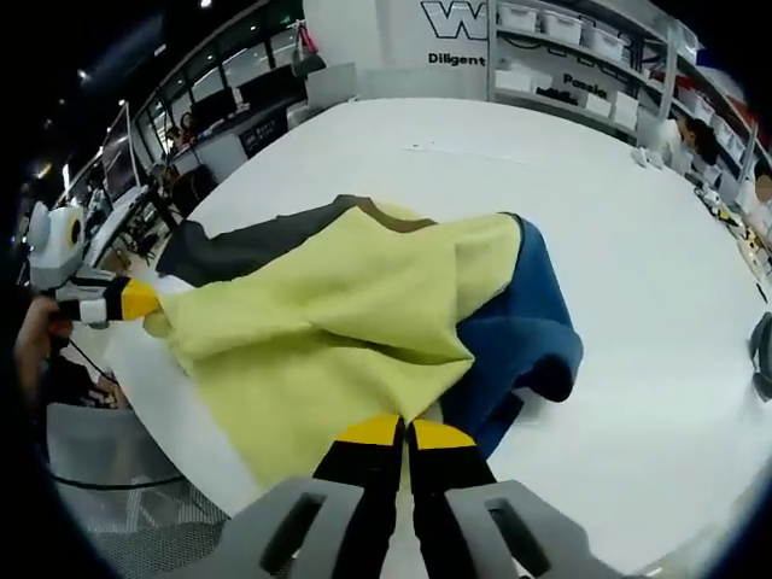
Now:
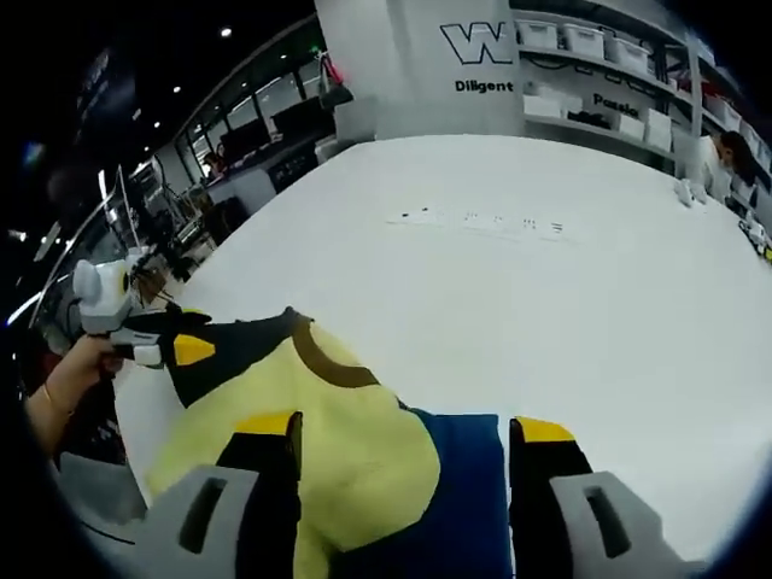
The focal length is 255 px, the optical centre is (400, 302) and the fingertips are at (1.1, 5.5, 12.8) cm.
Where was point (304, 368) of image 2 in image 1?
[377, 225]
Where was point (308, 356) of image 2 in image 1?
[378, 217]
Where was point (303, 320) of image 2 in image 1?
[361, 198]
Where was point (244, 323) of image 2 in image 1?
[287, 216]
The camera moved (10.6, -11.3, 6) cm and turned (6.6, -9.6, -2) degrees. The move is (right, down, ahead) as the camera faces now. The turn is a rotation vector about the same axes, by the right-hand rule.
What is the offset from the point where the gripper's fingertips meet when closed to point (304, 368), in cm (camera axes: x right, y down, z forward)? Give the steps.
Match in image 1: (377, 225)
Lens distortion: small
Without the rotation = (377, 225) rotated by (-6.6, 9.6, 2) degrees = (422, 256)
Shift in x = 422 − 304 = 118 px
Pixels from centre = 422 − 400 = 22 px
Depth = (focal length × move right − pixels from centre × move ahead) / shift = (255 × 10.6 − 22 × 6) / 118 = (2703 − 132) / 118 = 2571 / 118 = 21.8 cm
Right of the camera ≈ -8.9 cm
Down from the camera ≈ 6.1 cm
Offset = (right, down, depth) − fingertips = (-8.9, 6.1, 21.8) − (1.1, 5.5, 12.8) = (-10.0, 0.6, 9.0) cm
Between the fingers? no
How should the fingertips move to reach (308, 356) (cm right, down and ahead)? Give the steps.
Match in image 1: (378, 217)
Lens distortion: small
Without the rotation = (378, 217) rotated by (-6.6, 9.6, 2) degrees = (423, 249)
Shift in x = 423 − 308 = 115 px
Pixels from centre = 423 − 400 = 23 px
Depth = (focal length × move right − pixels from centre × move ahead) / shift = (255 × 10.6 − 23 × 6) / 115 = (2703 − 138) / 115 = 2565 / 115 = 22.3 cm
Right of the camera ≈ -8.7 cm
Down from the camera ≈ 5.1 cm
Offset = (right, down, depth) − fingertips = (-8.7, 5.1, 22.3) − (1.1, 5.5, 12.8) = (-9.8, -0.4, 9.5) cm
Between the fingers? no
